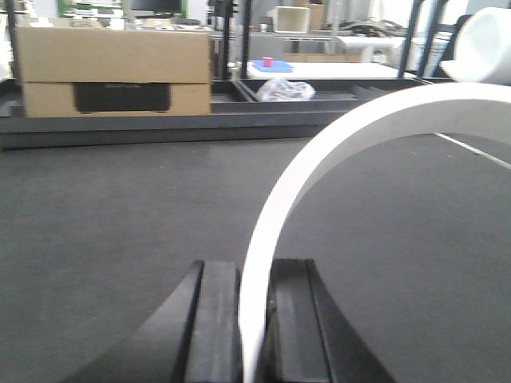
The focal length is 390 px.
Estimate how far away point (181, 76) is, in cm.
106.5
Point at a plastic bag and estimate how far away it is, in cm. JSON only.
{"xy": [277, 89], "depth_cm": 139.5}
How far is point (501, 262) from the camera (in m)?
0.639
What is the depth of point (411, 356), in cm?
47.3
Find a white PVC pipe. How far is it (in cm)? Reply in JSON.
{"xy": [476, 109], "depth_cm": 16.7}
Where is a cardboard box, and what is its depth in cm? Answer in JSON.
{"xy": [81, 71], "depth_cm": 103.8}
